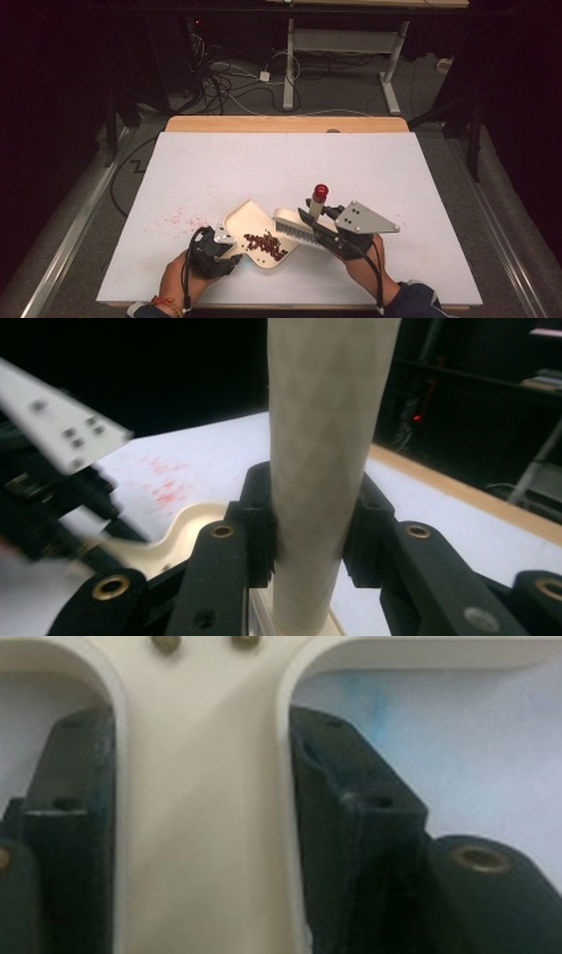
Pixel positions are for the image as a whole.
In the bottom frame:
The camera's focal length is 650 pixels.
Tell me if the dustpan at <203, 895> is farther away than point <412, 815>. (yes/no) yes
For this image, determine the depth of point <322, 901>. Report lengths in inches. Roughly 3.3 inches from the viewpoint.
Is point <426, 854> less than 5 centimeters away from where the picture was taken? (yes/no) no
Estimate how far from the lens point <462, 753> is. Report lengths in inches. It's roughly 4.8 inches from the lens.
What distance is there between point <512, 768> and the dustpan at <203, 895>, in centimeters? They're about 6.1 centimeters apart.
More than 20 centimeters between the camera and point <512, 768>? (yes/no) no
